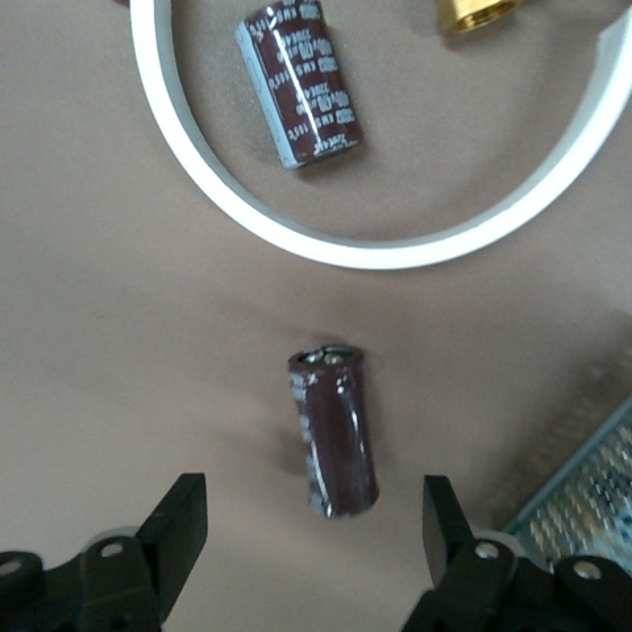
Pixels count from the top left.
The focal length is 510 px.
From the end effector's own viewpoint, up or down to point at the dark maroon electrolytic capacitor at (328, 375)? up
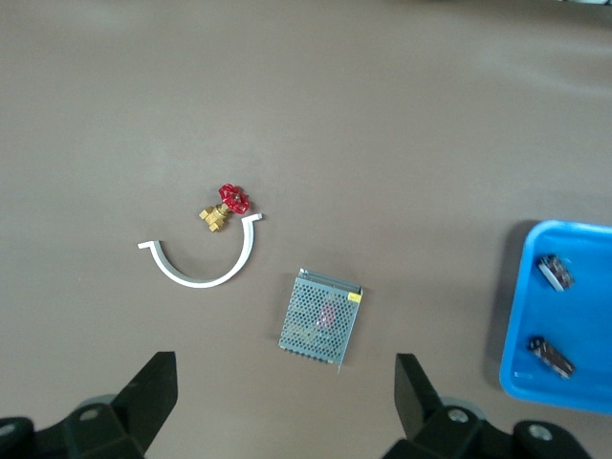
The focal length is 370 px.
From the end effector's own viewpoint, up or down to point at the red-handled brass valve? up
